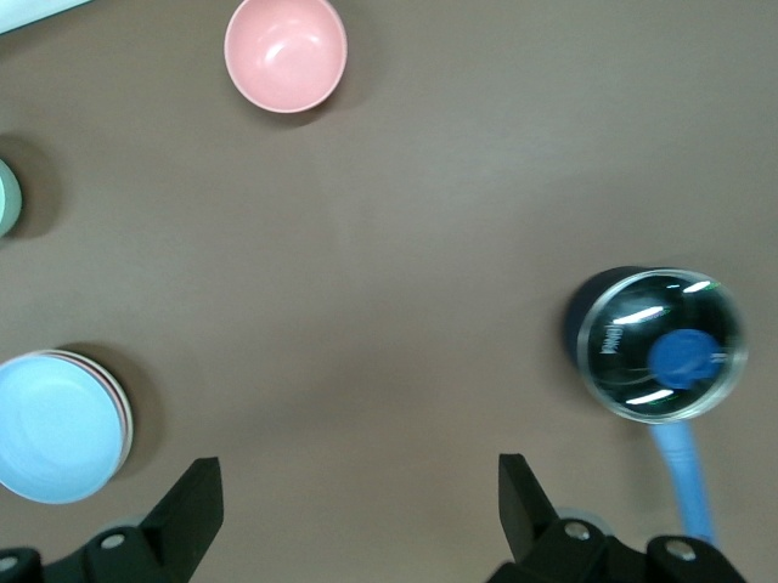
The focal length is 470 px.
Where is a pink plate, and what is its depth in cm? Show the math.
Pixel: (285, 45)
Edges: (225, 56), (345, 56)
Apparent size = 345 - 225 = 120 px
True size ≈ 14.0 cm
Distance from the camera = focal length * true size / apparent size = 470 * 14.0 / 120 = 54.8 cm
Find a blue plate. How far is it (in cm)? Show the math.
Pixel: (61, 422)
Edges: (61, 360), (61, 503)
Apparent size = 503 - 360 = 143 px
True size ≈ 18.6 cm
Distance from the camera = focal length * true size / apparent size = 470 * 18.6 / 143 = 61.1 cm
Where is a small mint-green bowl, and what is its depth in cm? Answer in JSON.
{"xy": [9, 185], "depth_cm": 57.8}
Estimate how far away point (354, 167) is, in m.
0.59
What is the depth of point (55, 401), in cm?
61.0
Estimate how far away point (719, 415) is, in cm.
59.4
